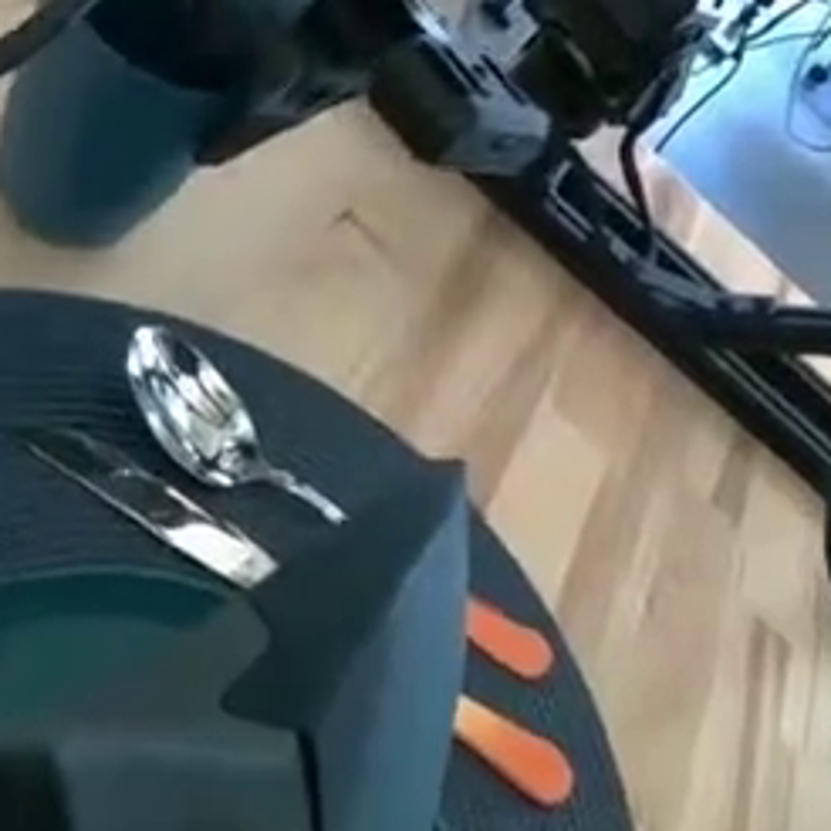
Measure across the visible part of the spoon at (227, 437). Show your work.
Actual span ≈ 2.8 cm
Edge pixels: (188, 472), (251, 416)
Span in the image = √((251 - 188)² + (472 - 416)²) = 84 px
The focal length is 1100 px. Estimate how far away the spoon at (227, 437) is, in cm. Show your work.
Depth = focal length × actual span / span in the image = 1100 × 2.8 / 84 = 36.7 cm
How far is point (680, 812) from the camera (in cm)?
44.3
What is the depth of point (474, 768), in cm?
39.0
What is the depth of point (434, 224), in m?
0.566
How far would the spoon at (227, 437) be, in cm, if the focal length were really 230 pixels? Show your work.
Depth = focal length × actual span / span in the image = 230 × 2.8 / 84 = 7.7 cm
